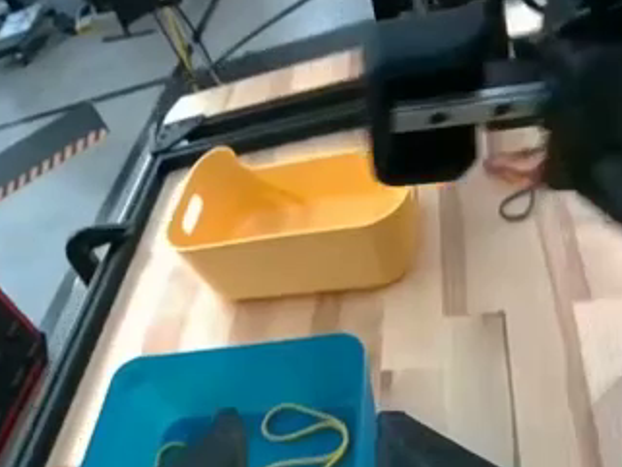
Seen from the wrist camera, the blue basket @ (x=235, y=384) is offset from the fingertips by 2.6 cm to the left.
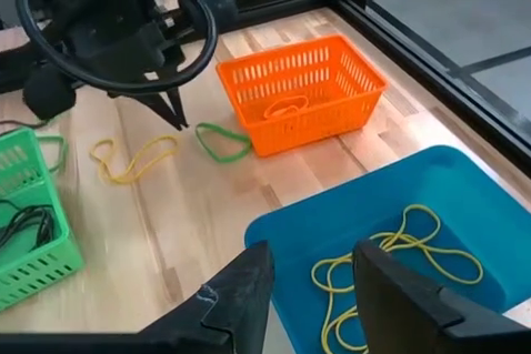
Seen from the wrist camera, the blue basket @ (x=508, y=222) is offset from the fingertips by 15.1 cm to the right.
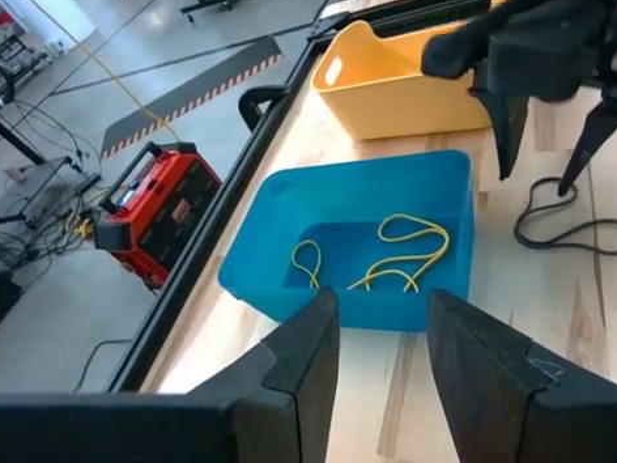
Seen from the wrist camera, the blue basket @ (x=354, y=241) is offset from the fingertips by 0.2 cm to the left.
